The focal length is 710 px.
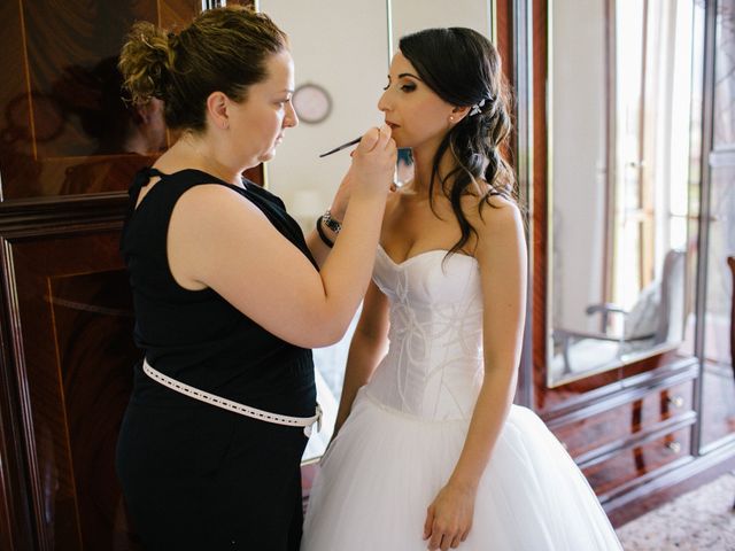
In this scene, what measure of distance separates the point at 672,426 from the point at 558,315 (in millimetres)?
788

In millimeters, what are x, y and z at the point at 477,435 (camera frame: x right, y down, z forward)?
(196, 286, 1261)

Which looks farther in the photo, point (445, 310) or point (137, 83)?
point (445, 310)

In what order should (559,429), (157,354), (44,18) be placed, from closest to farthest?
(157,354) < (44,18) < (559,429)

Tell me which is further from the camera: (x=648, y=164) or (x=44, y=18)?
(x=648, y=164)

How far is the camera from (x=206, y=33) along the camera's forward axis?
1087 mm

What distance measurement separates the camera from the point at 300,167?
5.59 ft

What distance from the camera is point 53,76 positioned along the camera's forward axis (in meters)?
1.35

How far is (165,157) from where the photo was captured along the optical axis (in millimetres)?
1139

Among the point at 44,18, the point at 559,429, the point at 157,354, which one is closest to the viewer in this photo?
the point at 157,354

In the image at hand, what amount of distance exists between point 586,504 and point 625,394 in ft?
3.77

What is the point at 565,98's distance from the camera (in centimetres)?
217

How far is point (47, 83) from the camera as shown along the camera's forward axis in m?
1.35

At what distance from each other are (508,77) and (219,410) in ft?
4.45

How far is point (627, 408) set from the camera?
8.30 ft

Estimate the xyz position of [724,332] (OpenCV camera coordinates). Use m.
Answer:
(1.43, 0.23, 2.83)

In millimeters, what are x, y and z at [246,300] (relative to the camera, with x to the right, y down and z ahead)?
(-176, 36, 1025)

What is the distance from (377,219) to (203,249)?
0.27 m

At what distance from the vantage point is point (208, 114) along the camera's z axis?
1.10 m

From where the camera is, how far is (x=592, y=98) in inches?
88.3

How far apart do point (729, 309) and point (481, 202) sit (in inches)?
76.7

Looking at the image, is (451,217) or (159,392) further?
(451,217)

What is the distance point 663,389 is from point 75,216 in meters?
2.15
